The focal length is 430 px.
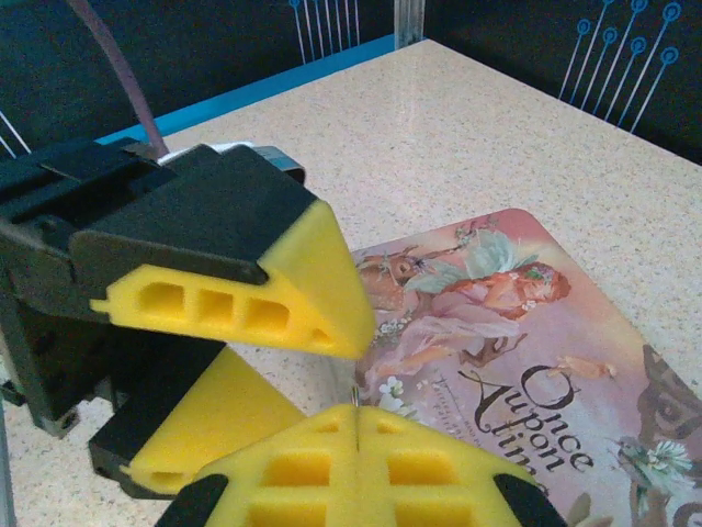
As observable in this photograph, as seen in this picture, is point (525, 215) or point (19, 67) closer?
point (525, 215)

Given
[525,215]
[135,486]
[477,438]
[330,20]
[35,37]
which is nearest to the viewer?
[135,486]

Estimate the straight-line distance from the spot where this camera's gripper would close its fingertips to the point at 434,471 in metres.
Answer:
0.024

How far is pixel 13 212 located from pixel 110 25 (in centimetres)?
60.1

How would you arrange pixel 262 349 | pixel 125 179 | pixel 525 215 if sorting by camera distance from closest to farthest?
pixel 125 179 < pixel 525 215 < pixel 262 349

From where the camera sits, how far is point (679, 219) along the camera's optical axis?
425 mm

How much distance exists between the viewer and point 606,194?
1.492 ft

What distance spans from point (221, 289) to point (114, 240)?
2.3cm

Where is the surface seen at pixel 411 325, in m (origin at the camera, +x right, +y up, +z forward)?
(0.037, -0.036, 0.267)

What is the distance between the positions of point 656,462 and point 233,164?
23.6cm

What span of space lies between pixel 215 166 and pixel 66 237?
39 millimetres

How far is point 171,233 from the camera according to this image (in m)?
0.088

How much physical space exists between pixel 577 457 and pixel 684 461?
1.96 inches

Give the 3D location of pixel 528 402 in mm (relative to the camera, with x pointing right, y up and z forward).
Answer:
(95, -72, 231)

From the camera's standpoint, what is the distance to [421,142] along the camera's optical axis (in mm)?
539

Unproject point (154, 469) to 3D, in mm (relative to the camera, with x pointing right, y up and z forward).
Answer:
(-63, -64, 135)

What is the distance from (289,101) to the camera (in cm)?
63.0

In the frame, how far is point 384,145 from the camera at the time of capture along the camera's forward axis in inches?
21.28

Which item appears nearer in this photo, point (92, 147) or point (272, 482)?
point (272, 482)

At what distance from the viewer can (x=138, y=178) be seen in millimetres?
118

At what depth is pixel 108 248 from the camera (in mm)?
85

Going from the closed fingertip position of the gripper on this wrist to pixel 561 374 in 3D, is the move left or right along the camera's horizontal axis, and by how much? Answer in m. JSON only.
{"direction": "right", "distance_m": 0.115}

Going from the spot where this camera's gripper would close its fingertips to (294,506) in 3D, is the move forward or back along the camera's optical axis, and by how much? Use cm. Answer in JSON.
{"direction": "back", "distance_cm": 3.4}

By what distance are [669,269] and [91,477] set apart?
1.646ft

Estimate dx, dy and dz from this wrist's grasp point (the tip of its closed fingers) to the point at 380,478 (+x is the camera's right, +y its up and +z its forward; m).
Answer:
(0.003, 0.003, -0.030)

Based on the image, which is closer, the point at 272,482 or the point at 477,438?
the point at 272,482

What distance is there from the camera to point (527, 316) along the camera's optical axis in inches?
10.41
